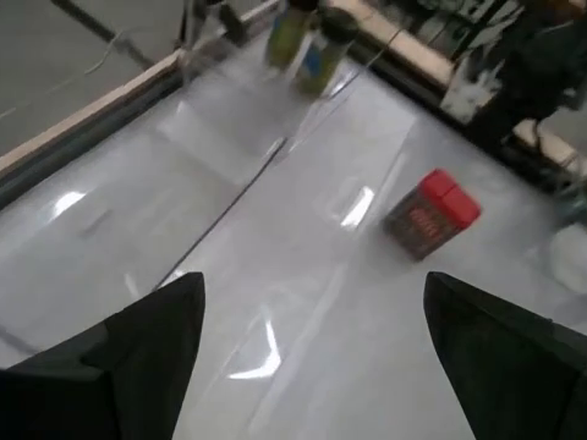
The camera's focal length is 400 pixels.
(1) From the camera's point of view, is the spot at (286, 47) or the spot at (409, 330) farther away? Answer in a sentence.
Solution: The spot at (286, 47) is further.
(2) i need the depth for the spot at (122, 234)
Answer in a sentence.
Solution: The depth is 13.8 inches.
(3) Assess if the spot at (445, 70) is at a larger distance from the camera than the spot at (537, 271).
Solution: yes
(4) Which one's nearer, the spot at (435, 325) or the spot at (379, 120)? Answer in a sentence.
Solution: The spot at (435, 325) is closest.
